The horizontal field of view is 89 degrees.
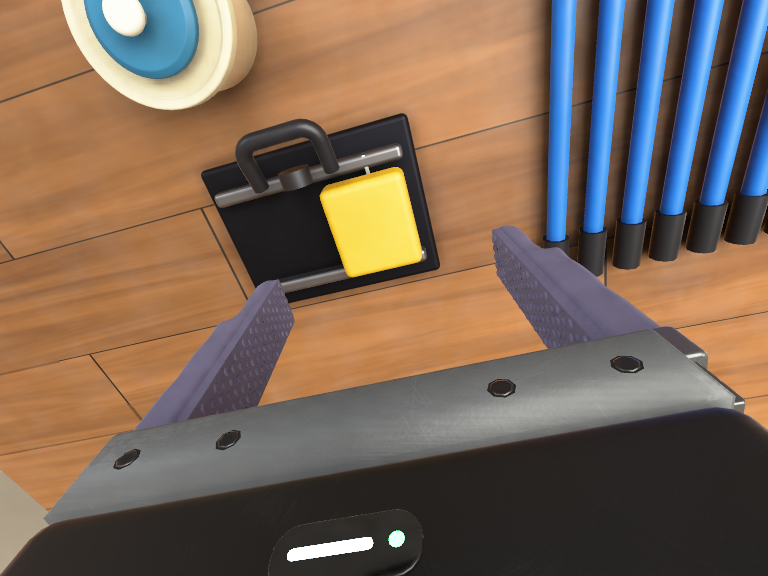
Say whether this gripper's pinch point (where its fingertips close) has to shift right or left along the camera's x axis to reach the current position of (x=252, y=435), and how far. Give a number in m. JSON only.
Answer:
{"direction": "left", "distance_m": 0.026}

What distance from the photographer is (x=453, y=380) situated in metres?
0.072

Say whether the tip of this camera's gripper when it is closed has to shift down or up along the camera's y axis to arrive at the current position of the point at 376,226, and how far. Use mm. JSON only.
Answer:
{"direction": "up", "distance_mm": 42}

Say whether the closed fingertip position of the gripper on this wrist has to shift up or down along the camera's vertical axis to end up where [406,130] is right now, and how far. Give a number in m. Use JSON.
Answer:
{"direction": "up", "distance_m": 0.118}

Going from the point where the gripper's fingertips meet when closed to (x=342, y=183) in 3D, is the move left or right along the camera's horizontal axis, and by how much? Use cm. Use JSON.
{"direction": "left", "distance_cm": 3.3}

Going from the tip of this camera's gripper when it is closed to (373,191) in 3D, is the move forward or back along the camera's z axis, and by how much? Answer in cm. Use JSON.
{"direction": "forward", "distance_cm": 9.8}

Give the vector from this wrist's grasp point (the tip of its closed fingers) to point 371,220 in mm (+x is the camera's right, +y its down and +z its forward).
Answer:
(-11, -46, 109)

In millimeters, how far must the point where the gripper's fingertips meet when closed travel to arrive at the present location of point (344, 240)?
126

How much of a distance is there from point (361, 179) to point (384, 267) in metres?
0.071

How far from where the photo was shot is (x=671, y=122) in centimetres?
30.6

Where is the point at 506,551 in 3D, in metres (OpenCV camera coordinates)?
(0.013, 0.029, 0.043)

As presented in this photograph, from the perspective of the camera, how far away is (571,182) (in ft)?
1.083

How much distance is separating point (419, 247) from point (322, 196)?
3.31 inches

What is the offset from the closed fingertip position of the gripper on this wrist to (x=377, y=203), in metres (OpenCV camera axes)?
(-0.007, -0.058, 0.102)

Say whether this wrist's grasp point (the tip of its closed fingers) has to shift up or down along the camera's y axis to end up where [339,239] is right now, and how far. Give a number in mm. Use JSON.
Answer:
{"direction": "up", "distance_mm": 33}

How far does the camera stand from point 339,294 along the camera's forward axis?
38.9cm

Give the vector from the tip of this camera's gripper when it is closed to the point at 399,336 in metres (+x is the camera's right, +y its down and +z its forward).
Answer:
(0.014, 0.056, 0.227)

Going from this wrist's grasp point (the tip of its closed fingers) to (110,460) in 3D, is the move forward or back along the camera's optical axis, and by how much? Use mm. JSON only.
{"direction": "back", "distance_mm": 111}

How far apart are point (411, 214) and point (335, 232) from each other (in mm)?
60

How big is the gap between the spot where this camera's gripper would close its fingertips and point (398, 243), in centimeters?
12.1
